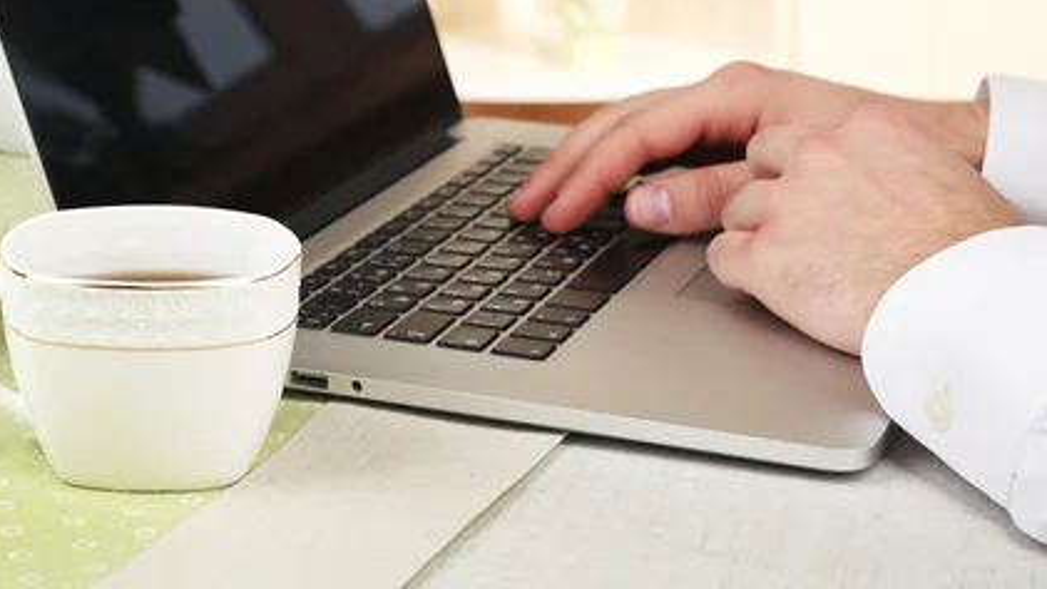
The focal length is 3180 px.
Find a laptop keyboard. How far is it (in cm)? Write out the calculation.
Position in the image: (476, 269)
Endpoints: (302, 294), (662, 244)
Apparent span = √((662 − 302)² + (294 − 244)²) = 363 px
Real span ≈ 13.5 cm
Distance = focal length × real span / apparent span = 3180 × 13.5 / 363 = 118.3 cm
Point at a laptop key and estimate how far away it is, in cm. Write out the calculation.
Position in the image: (620, 264)
Endpoints: (575, 287), (667, 242)
Apparent span = √((667 − 575)² + (287 − 242)²) = 102 px
Real span ≈ 3.9 cm
Distance = focal length × real span / apparent span = 3180 × 3.9 / 102 = 121.6 cm
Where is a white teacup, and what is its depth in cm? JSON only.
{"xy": [133, 336], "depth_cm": 97.9}
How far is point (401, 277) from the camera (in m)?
1.18
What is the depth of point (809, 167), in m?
1.15
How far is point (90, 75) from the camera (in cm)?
116.6
